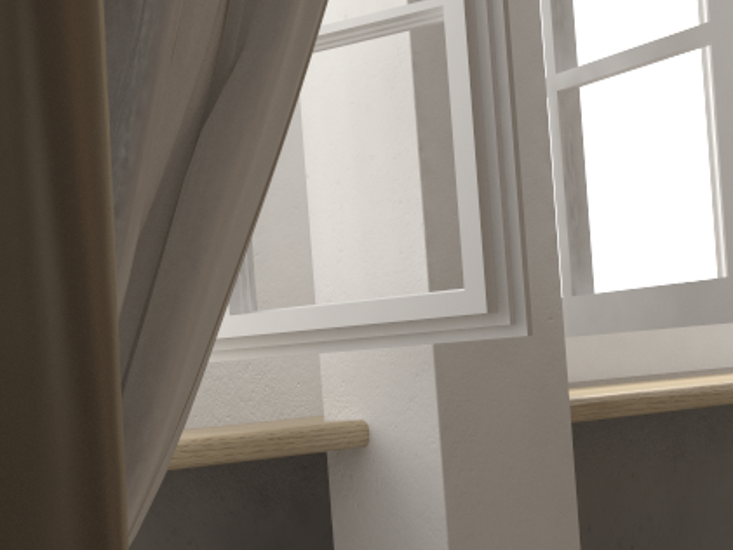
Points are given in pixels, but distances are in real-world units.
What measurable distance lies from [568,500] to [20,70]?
106 cm

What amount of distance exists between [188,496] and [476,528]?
39 cm

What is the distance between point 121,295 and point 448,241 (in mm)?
735

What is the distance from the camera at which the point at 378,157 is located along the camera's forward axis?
1.71 m

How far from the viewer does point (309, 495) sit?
6.46 ft

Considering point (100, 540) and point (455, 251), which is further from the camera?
point (455, 251)

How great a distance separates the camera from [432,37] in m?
1.68

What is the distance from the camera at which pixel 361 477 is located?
1742 mm

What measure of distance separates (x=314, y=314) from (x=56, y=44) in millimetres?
744

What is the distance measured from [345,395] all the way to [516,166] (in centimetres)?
41

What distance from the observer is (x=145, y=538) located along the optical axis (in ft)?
5.95

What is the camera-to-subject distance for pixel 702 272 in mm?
2738

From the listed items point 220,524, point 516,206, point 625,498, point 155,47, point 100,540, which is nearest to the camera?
point 100,540

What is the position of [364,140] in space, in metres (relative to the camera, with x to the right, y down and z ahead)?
(0.00, -0.15, 1.72)

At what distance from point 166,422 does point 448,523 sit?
69 cm

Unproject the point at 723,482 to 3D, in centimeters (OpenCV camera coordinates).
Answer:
(58, 34, 249)

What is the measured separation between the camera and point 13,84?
33.7 inches

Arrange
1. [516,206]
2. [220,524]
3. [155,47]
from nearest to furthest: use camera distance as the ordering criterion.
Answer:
[155,47], [516,206], [220,524]

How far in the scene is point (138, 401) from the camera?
3.27 feet

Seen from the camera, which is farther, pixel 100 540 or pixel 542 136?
pixel 542 136

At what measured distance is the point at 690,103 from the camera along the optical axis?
108 inches

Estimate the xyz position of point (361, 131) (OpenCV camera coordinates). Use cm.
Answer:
(-1, -16, 173)

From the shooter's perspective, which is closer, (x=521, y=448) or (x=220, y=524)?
(x=521, y=448)
